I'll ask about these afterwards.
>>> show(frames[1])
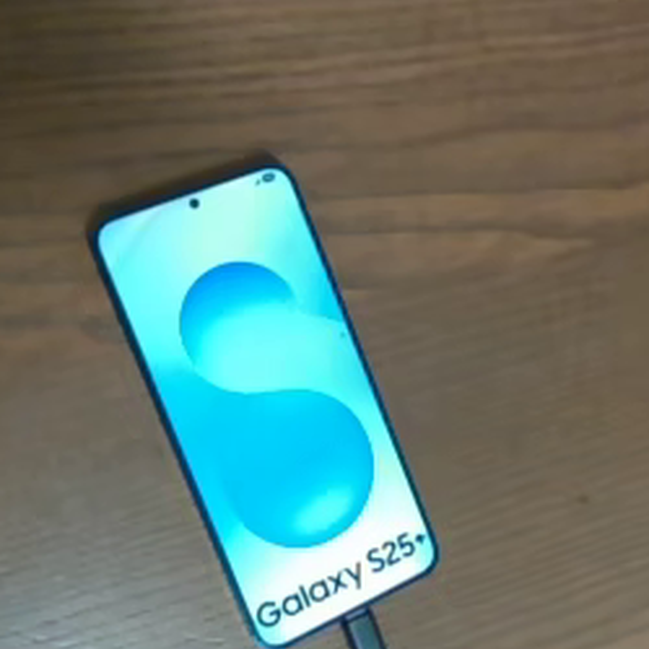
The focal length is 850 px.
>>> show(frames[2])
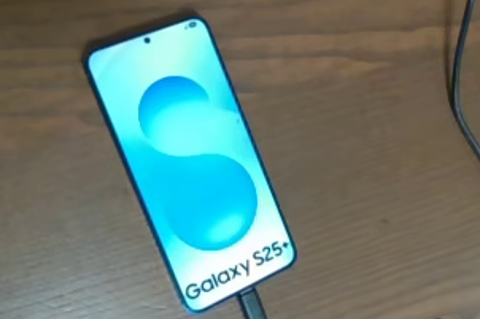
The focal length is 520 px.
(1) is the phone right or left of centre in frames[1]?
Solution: left
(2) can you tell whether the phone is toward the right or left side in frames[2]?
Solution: left
